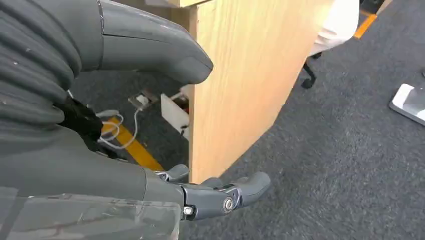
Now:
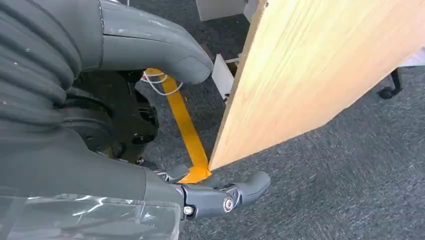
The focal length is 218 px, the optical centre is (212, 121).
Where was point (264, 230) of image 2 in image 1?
[261, 236]
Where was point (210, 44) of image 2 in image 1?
[149, 88]
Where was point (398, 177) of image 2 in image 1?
[342, 145]
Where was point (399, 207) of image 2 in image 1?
[353, 168]
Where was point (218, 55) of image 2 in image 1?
[162, 95]
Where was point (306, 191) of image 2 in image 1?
[281, 185]
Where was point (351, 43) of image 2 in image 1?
[265, 54]
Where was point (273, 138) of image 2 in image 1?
[237, 150]
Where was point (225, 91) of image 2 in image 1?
[180, 124]
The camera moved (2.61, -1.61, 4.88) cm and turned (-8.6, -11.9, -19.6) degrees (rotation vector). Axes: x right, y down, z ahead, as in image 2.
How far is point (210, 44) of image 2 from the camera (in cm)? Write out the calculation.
In image 1: (149, 88)
Lens distortion: small
With the camera's turn undone = (149, 88) rotated by (8.6, 11.9, 19.6) degrees = (214, 44)
Parallax in x = 214 - 210 = 4 px, too small to triangulate
Depth ~ 111.2 cm
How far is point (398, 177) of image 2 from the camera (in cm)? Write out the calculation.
In image 1: (342, 145)
Lens distortion: small
With the camera's turn undone = (342, 145) rotated by (8.6, 11.9, 19.6) degrees = (395, 170)
Parallax in y = 170 - 177 = -7 px, too small to triangulate
Depth ~ 88.7 cm
